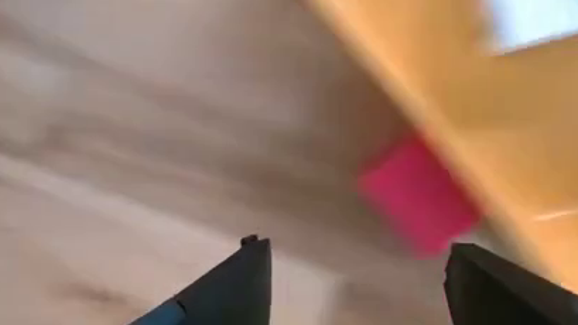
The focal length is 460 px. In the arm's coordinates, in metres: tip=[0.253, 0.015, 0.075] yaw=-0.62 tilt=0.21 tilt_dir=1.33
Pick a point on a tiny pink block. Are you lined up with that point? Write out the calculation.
Tiny pink block: pixel (420, 192)
Where the gripper would land: (362, 188)
Error right in the image ~ 0.023 m
Error up in the image ~ -0.001 m
Image right, in the arm's axes = (cos(yaw), sin(yaw)) = (cos(-0.62), sin(-0.62)) = (0.814, -0.581)
Image up, in the arm's axes = (-sin(yaw), cos(yaw)) = (0.581, 0.814)
Move = error right * image right + error up * image up = 0.023 * (0.814, -0.581) + (-0.001) * (0.581, 0.814) = (0.018, -0.014) m
New position = tip + move = (0.253, 0.015) + (0.018, -0.014) = (0.271, 0.001) m
Distance to move = sqrt(0.018**2 + (-0.014)**2) = 0.023 m
Lined up (within 0.02 m)? 0.023 >= 0.02, so no
